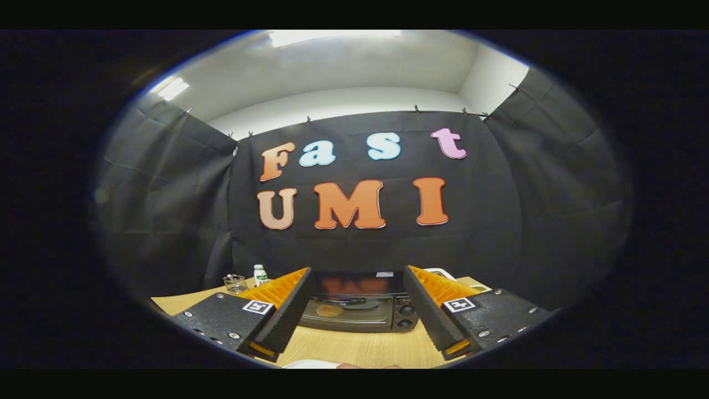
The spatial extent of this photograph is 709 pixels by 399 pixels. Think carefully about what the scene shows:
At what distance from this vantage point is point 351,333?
13.79 inches

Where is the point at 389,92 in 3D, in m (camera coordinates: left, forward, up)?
(-0.346, 1.685, 1.514)

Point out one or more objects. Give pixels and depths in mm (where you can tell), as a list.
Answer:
- black toaster oven (357, 307)
- small clear glass container (235, 284)
- green label (260, 276): 660 mm
- wooden table (354, 346)

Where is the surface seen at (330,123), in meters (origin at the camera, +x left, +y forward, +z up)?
(0.203, 1.142, 0.675)

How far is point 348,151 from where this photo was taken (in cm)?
107.3

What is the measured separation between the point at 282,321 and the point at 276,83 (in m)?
2.541

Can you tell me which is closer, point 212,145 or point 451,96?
point 212,145

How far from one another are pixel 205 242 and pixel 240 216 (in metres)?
0.403

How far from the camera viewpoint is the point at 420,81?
1.701 meters

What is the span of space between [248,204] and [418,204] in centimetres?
116.9

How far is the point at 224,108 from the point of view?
1.645m

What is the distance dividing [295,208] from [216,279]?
0.965 meters

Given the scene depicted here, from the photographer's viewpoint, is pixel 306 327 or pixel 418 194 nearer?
pixel 306 327

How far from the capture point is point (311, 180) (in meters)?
1.092

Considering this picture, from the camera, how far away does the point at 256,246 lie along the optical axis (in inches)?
44.27

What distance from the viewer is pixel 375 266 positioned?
94.0 cm

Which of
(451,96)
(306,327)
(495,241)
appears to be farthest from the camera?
(451,96)

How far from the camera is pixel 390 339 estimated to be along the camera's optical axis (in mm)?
310
